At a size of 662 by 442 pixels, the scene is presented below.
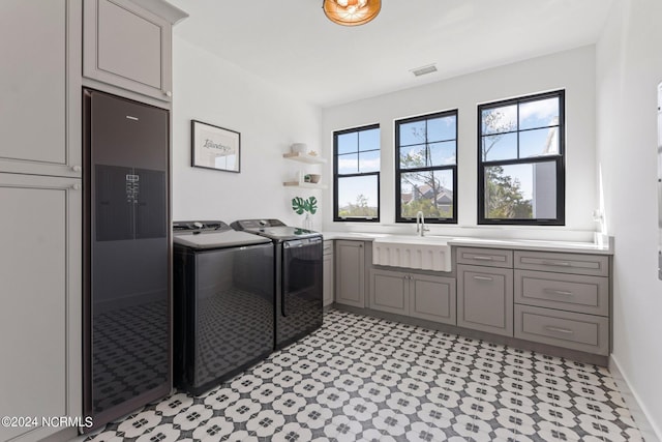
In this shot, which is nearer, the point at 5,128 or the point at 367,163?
the point at 5,128

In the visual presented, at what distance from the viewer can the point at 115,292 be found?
5.56 ft

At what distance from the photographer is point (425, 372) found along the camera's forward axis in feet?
7.43

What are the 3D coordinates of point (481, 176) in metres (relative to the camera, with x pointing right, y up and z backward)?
(1.64, 0.49, -3.39)

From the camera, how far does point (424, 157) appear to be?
3797mm

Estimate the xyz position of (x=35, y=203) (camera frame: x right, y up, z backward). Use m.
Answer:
(-1.39, 0.08, -1.46)

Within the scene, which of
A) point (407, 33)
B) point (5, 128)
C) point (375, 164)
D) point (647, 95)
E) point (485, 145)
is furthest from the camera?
point (375, 164)

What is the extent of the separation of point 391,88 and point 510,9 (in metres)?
1.61

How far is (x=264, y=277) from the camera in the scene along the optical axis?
8.10 feet

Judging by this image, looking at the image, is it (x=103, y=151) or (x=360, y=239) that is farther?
(x=360, y=239)

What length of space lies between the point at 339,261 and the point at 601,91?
2855mm

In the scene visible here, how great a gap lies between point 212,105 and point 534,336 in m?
3.51

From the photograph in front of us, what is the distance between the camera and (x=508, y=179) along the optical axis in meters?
3.26

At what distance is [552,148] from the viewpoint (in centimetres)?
304

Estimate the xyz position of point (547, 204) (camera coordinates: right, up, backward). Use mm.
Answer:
(2129, 163, -3053)

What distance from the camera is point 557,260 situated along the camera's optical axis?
2473 mm

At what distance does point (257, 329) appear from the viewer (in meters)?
2.41

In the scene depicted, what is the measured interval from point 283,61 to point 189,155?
132cm

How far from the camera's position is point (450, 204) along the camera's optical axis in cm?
360

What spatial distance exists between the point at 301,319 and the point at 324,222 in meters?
1.88

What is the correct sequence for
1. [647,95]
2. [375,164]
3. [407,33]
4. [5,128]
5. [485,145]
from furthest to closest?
[375,164] → [485,145] → [407,33] → [647,95] → [5,128]

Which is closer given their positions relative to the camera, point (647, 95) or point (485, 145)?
point (647, 95)

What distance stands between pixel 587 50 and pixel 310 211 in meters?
3.20
